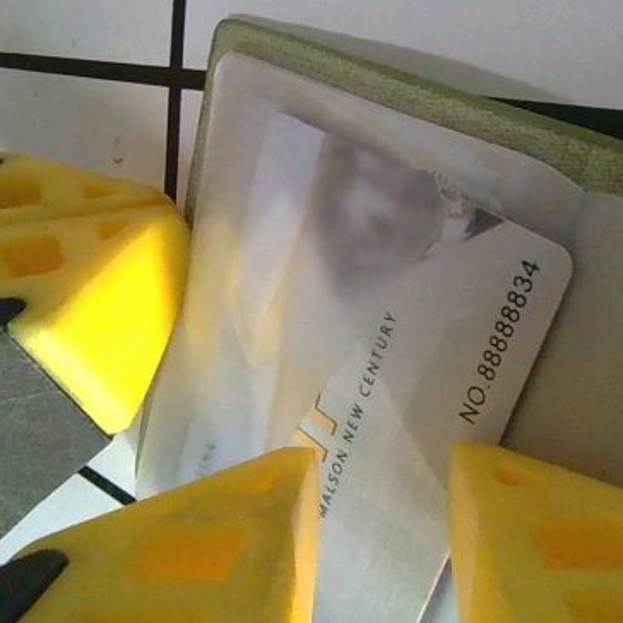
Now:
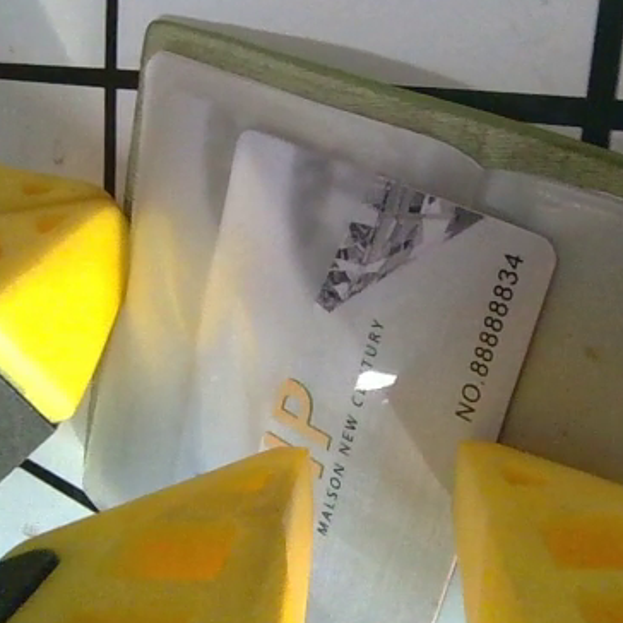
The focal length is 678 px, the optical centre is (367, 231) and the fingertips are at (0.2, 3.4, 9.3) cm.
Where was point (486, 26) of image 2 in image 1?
[593, 36]
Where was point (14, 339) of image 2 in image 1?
[74, 350]
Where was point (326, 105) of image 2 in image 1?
[409, 115]
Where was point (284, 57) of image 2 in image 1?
[365, 63]
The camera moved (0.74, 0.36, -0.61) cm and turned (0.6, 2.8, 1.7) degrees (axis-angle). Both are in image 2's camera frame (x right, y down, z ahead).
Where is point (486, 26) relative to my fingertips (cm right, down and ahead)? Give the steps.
Same point in image 1: (593, 36)
Lens distortion: small
Without the rotation = (593, 36) rotated by (-0.6, -2.8, -1.7) degrees = (551, 40)
Shift in x = 551 - 486 = 65 px
Pixels from centre = 551 - 367 = 184 px
Depth = (focal length · move right - pixels from centre · move ahead) / shift = (678 · 0.74 - 184 · (-0.61)) / 65 = (501.72 - (-112.24)) / 65 = 613.96 / 65 = 9.4 cm
Right of the camera = (x - centre x) · depth / focal length = (486 - 367) · 9.4 / 678 = 1.6 cm
Down from the camera = (y - centre y) · depth / focal length = (26 - 231) · 9.4 / 678 = -2.8 cm
From the fingertips = (right, down, depth) - fingertips = (1.6, -2.8, 9.4) - (0.2, 3.4, 9.3) = (1.4, -6.2, 0.1) cm
Between the fingers? no
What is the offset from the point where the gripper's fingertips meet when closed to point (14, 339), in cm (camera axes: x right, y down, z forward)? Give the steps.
Same point in image 1: (74, 350)
Lens distortion: small
Without the rotation = (74, 350) rotated by (-0.6, -2.8, -1.7) degrees = (37, 369)
Shift in y = 369 - 339 = 30 px
Pixels from centre = 369 - 231 = 138 px
Depth = (focal length · move down - pixels from centre · move ahead) / shift = (678 · 0.36 - 138 · (-0.61)) / 30 = (244.08 - (-84.18)) / 30 = 328.26 / 30 = 10.9 cm
Right of the camera = (x - centre x) · depth / focal length = (14 - 367) · 10.9 / 678 = -5.7 cm
Down from the camera = (y - centre y) · depth / focal length = (339 - 231) · 10.9 / 678 = 1.7 cm
From the fingertips = (right, down, depth) - fingertips = (-5.7, 1.7, 10.9) - (0.2, 3.4, 9.3) = (-5.9, -1.7, 1.6) cm
Between the fingers? no
